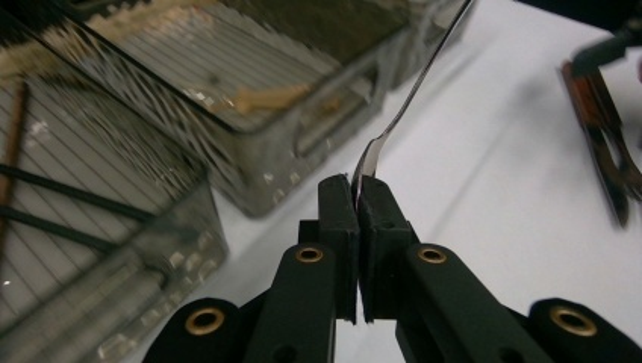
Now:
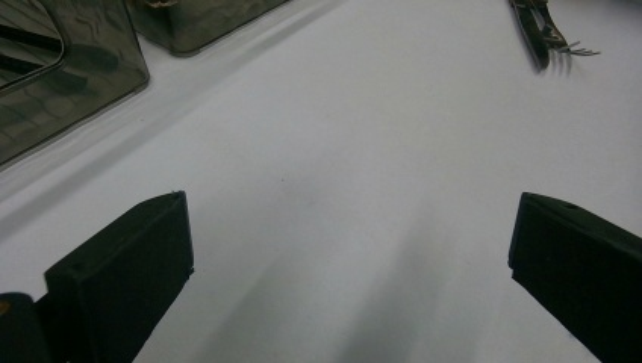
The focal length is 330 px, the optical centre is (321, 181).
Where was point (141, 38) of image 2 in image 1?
[216, 194]
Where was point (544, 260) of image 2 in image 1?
on the gripper
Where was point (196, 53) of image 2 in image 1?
[270, 213]
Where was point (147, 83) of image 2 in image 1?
[227, 257]
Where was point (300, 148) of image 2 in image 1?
[377, 345]
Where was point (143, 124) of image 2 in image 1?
hidden
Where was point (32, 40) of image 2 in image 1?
[125, 210]
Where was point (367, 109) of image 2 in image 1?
hidden
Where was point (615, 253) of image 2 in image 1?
on the gripper
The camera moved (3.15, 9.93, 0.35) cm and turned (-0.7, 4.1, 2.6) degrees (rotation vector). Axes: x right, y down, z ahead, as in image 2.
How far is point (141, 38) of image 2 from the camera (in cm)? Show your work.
In image 1: (216, 194)
Lens distortion: small
Without the rotation = (216, 194) rotated by (0.7, -4.1, -2.6) degrees = (190, 196)
Disparity in y = 196 - 38 = 158 px
Pixels from centre = 196 - 181 = 15 px
Depth = (focal length × move down - pixels from centre × move ahead) / disparity = (330 × 9.93 - 15 × 0.35) / 158 = (3276.9 - 5.25) / 158 = 3271.65 / 158 = 20.7 cm
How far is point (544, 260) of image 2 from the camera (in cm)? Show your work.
In image 1: it moves with the camera, so can't triangulate
Depth by eye ≈ 7.7 cm
